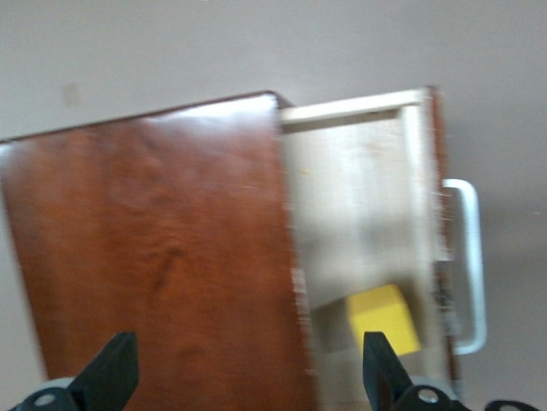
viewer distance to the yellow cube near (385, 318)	34.6 centimetres
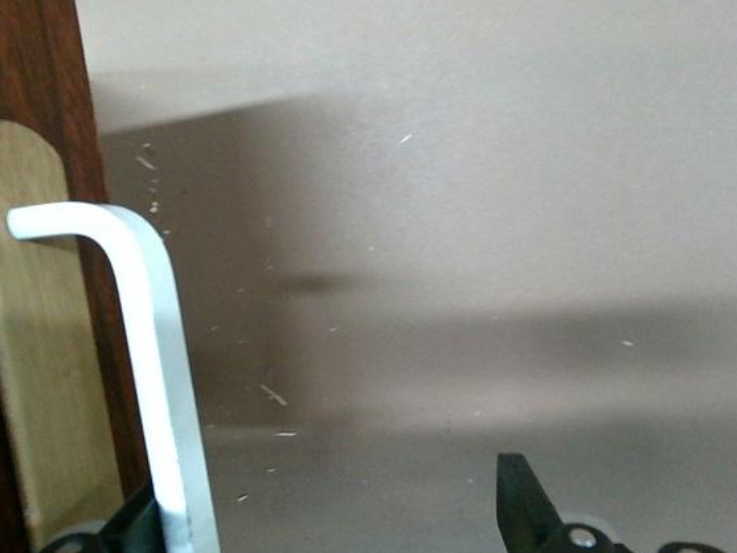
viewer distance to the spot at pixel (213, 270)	27.6 centimetres
